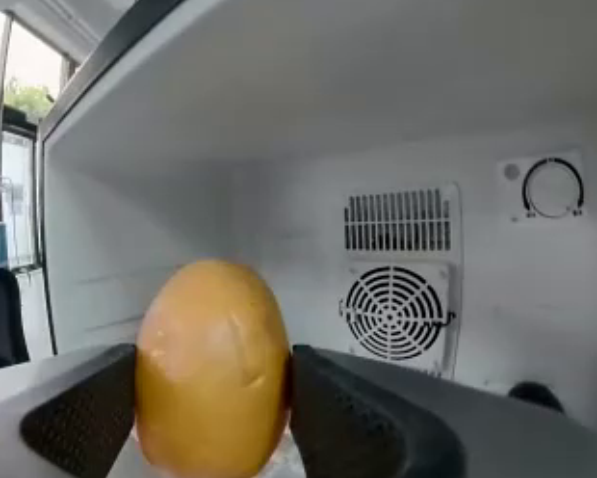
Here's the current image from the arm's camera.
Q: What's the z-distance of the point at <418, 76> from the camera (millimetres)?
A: 111 millimetres
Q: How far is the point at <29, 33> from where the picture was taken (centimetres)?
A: 275.4 centimetres
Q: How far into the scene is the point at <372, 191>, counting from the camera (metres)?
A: 0.253 metres
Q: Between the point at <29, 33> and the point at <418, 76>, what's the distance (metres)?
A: 6.085 metres
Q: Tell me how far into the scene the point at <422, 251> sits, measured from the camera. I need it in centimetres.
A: 23.7 centimetres
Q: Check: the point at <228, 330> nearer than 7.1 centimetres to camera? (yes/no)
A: no
